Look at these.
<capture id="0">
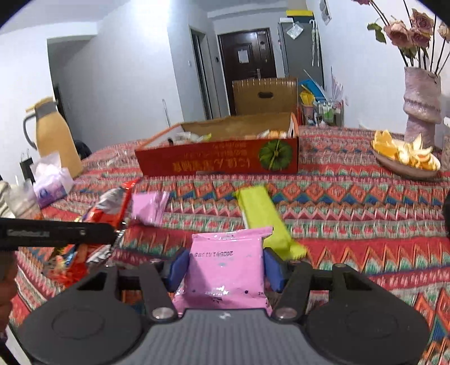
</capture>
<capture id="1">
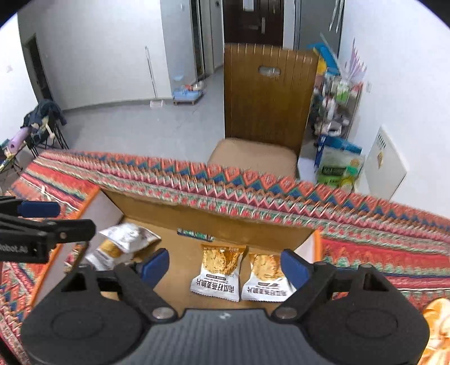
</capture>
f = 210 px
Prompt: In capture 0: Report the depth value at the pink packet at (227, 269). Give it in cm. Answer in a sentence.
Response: The pink packet at (227, 269) sits about 12.3 centimetres away.

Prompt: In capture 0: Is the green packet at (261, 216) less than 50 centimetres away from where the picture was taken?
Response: Yep.

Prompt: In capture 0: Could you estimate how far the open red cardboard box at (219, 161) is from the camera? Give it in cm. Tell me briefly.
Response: Maybe 36.8 centimetres.

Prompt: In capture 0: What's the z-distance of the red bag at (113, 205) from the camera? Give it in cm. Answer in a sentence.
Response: The red bag at (113, 205) sits about 18.4 centimetres away.

